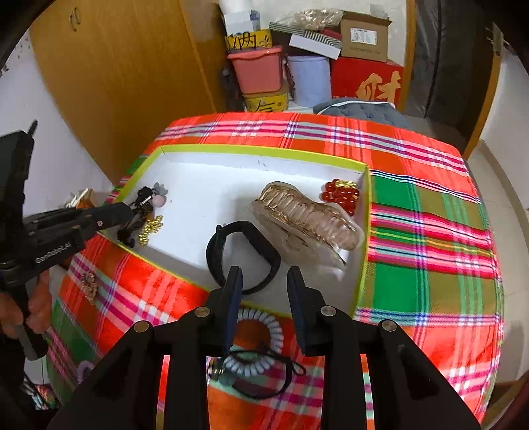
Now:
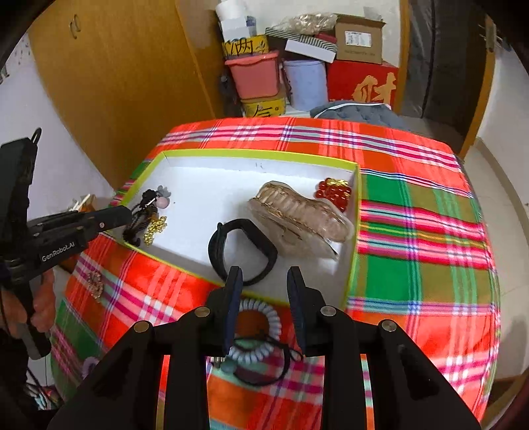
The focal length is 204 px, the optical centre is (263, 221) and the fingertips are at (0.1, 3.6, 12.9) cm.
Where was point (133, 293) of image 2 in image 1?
[127, 297]
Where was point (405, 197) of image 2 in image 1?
[414, 201]
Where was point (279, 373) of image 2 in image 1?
[280, 386]
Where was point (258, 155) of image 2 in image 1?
[260, 152]
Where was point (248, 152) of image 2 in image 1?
[250, 149]
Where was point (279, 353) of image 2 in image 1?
[280, 366]
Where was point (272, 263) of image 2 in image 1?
[275, 270]
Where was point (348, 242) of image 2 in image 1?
[357, 249]
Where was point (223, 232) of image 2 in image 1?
[222, 235]
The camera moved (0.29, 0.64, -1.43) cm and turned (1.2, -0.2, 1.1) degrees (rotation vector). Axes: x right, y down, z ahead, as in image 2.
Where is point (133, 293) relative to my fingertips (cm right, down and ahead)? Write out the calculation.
Same point in image 1: (127, 297)
Lens distortion: too large to triangulate
Depth by eye ≈ 18.6 cm
Right of the camera ≈ -14.7 cm
Down from the camera ≈ 8.1 cm
Offset = (right, down, depth) − fingertips = (-14.7, 8.1, 18.6) − (0.1, 3.6, 12.9) = (-14.8, 4.5, 5.7) cm
Between the fingers? no
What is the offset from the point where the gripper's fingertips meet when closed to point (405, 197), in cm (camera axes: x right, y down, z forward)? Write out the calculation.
Same point in image 1: (414, 201)
Lens distortion: too large to triangulate
Depth by eye ≈ 19.6 cm
Right of the camera ≈ 16.7 cm
Down from the camera ≈ -2.9 cm
Offset = (right, down, depth) − fingertips = (16.7, -2.9, 19.6) − (0.1, 3.6, 12.9) = (16.6, -6.5, 6.7) cm
Between the fingers? no
